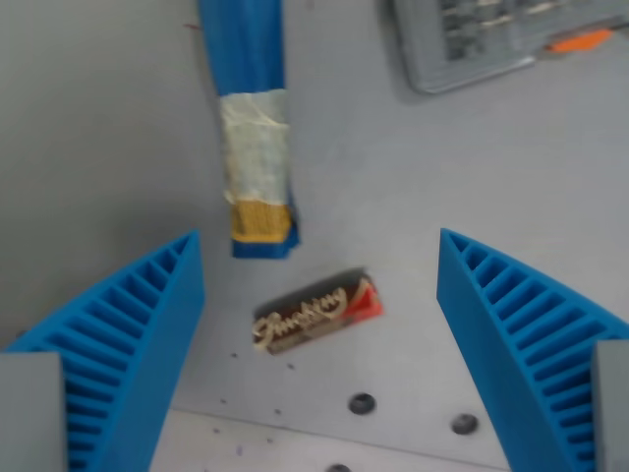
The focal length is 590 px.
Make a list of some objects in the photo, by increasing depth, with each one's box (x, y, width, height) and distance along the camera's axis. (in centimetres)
gray plastic case: [393, 0, 236, 93]; 28.4 cm
brown rolling paper pack: [253, 268, 130, 87]; 34.2 cm

